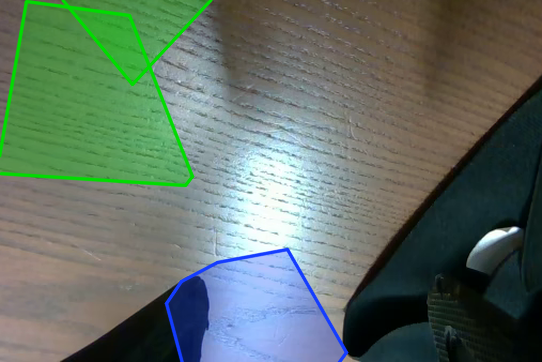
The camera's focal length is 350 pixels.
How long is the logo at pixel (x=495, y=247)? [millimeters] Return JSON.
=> {"result_mm": 29}
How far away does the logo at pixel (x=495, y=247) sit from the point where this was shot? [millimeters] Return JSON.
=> {"result_mm": 164}
